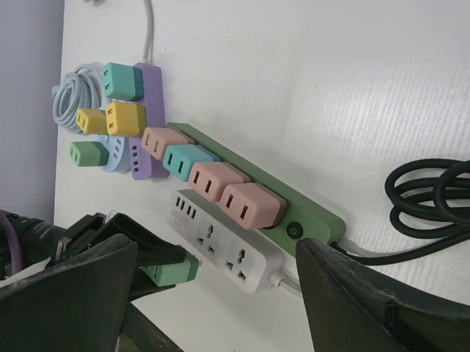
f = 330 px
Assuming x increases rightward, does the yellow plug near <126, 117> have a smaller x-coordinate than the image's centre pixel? yes
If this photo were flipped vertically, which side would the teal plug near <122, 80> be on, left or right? left
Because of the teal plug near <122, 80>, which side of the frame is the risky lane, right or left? left
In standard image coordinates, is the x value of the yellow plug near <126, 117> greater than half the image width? no
